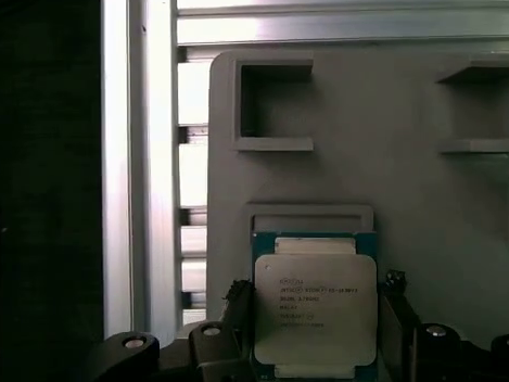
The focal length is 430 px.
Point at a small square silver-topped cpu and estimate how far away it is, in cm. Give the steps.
Pixel: (315, 297)
Edge pixels: (256, 314), (377, 314)
Size in the image = 377 - 256 = 121 px
Real size ≈ 4.2 cm
Distance = focal length · real size / size in the image = 430 · 4.2 / 121 = 14.9 cm
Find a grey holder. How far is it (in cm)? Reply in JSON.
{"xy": [500, 102], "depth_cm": 19.6}
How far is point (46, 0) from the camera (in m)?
1.06
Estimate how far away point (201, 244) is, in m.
0.21
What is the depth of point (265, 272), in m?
0.15
